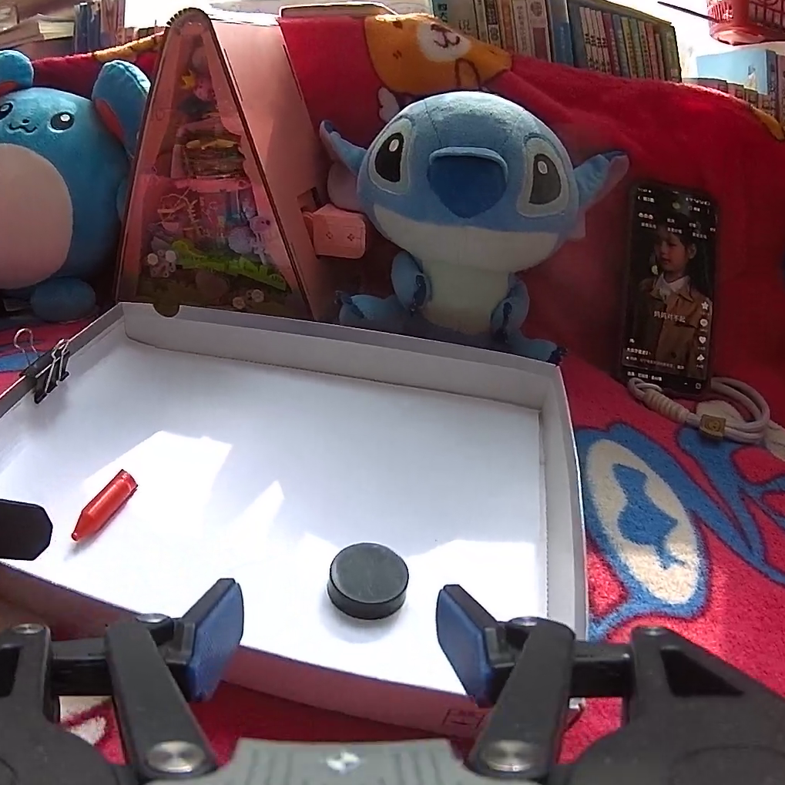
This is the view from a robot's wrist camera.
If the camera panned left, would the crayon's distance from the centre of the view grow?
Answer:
No
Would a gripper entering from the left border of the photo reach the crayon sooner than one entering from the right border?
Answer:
Yes
